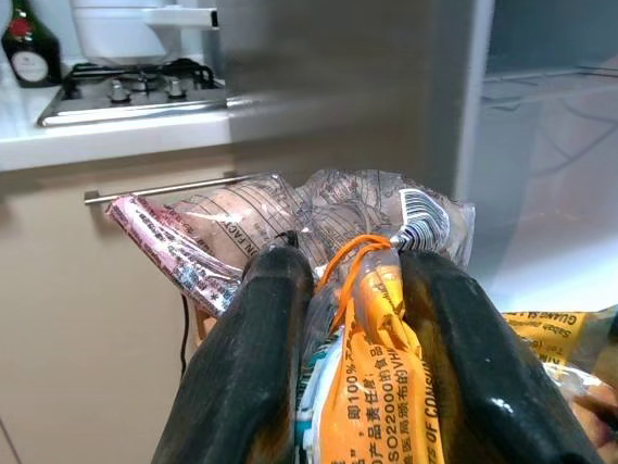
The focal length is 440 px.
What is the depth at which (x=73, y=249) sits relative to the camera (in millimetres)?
599

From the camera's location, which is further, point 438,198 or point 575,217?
point 575,217

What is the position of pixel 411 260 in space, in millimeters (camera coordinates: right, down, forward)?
(21, 6, 92)

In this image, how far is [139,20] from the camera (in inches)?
31.17

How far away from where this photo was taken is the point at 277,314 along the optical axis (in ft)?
0.241

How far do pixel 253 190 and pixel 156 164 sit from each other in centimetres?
51.2

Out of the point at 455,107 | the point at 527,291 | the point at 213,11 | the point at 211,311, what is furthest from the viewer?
the point at 213,11

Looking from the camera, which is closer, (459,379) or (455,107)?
(459,379)

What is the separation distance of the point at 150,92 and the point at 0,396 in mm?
494

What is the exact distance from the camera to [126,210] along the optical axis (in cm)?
11.5

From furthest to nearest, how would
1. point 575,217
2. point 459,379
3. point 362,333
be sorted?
point 575,217 > point 362,333 > point 459,379

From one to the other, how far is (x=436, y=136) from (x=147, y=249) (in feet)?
0.509

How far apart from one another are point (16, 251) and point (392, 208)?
0.606m

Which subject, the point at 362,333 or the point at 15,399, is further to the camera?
the point at 15,399

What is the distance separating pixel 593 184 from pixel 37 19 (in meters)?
1.005

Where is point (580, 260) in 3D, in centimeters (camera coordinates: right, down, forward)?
(30.8, 3.2, 49.7)

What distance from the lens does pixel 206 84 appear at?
73.6 centimetres

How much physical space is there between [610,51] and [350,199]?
0.513 metres

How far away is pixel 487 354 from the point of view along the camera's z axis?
0.213ft

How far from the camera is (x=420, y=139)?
0.218 meters

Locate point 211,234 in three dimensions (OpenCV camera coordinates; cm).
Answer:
(-2.5, 0.1, 11.4)

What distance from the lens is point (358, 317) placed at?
87 millimetres

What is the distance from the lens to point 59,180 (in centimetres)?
55.7
